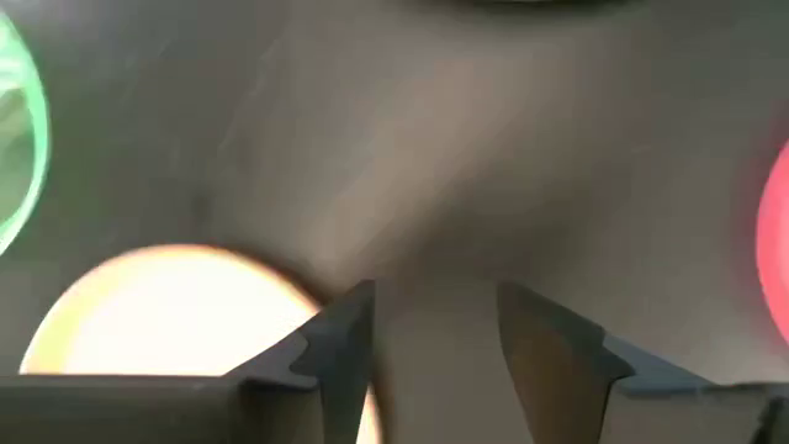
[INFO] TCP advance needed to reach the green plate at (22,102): 114 mm
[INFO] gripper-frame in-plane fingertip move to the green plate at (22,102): 202 mm to the left / 45 mm up
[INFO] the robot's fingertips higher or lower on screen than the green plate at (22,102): lower
